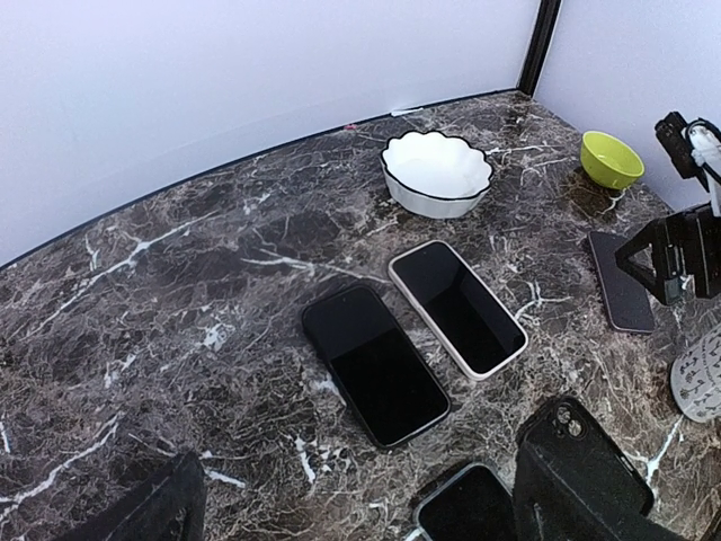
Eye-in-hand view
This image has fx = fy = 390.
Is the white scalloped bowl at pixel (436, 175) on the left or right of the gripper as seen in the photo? right
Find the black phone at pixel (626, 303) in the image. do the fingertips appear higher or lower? lower
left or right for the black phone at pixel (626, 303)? right
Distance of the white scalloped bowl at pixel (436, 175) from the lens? roughly 47.9 cm
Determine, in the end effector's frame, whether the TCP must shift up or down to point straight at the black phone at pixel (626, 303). down
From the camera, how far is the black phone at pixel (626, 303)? roughly 37.1 cm
